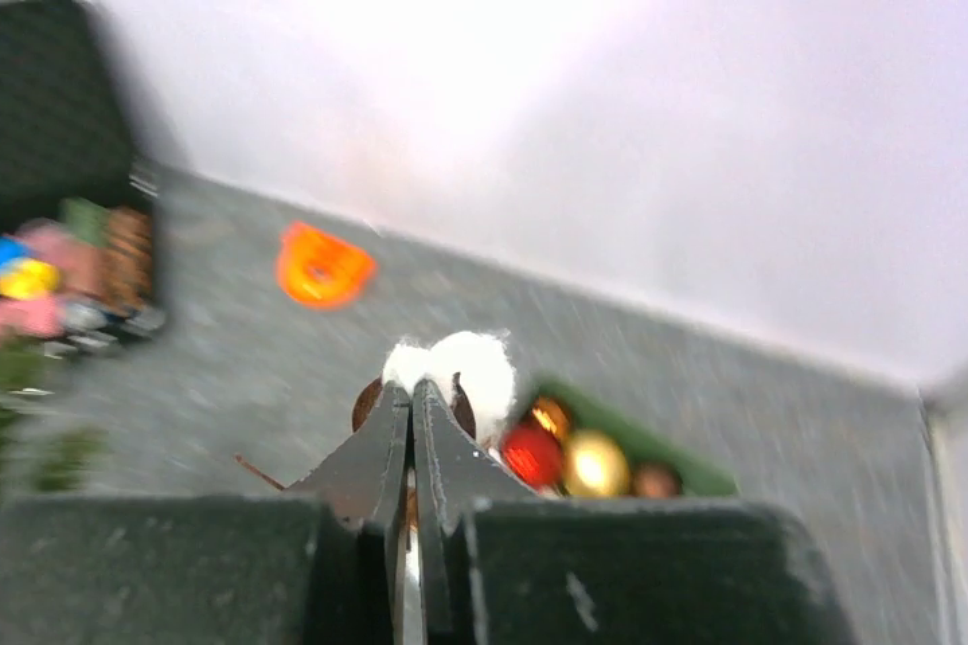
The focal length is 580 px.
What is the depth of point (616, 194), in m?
0.544
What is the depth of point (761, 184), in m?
0.483
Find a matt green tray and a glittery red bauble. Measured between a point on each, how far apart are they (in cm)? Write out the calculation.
Matt green tray: pixel (707, 483), depth: about 47.5 cm
Glittery red bauble: pixel (529, 446), depth: about 46.6 cm
Difference in the image plane: about 15.3 cm
Depth difference = 47.5 - 46.6 = 0.9 cm
Total distance = sqrt(difference in the image plane^2 + depth difference^2) = sqrt(15.3^2 + 0.9^2) = 15.3 cm
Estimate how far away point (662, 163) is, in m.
0.503
